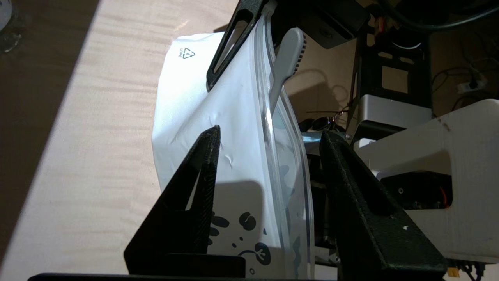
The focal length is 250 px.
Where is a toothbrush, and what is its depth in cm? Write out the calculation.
Position in the image: (291, 49)
Edges: (269, 108), (299, 28)
Size in pixels = sqrt((299 - 269)^2 + (108 - 28)^2) = 85 px
Real size: about 4.2 cm
Depth = focal length * real size / size in pixels = 250 * 4.2 / 85 = 12.4 cm
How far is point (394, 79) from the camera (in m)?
0.487
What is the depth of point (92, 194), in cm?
21.7
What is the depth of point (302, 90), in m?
1.153
